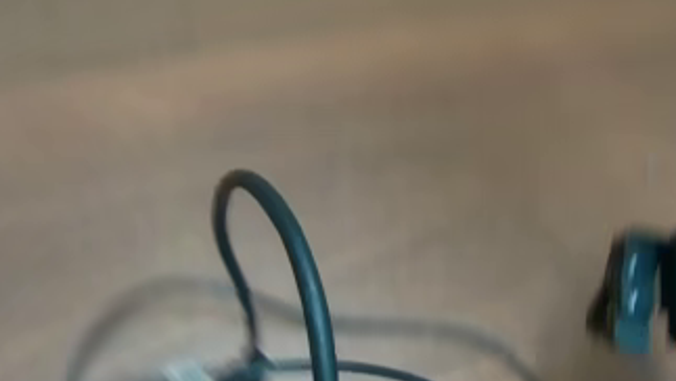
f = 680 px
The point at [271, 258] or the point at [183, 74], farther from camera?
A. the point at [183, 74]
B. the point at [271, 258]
A
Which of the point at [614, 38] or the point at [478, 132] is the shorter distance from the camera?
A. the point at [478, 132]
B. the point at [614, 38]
A
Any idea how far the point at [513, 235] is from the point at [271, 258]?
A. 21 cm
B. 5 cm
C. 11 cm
A
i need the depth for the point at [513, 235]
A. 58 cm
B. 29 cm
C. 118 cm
A
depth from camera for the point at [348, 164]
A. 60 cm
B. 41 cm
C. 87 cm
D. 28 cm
A
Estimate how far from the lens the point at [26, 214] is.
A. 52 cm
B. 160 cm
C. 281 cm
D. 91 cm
A
